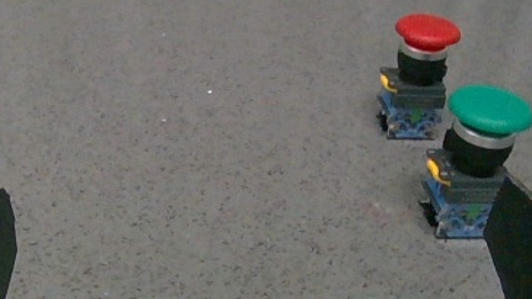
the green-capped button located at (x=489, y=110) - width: 0.036 m
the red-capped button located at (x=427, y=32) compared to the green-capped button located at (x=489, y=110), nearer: the green-capped button
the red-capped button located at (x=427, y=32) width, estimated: 0.036 m
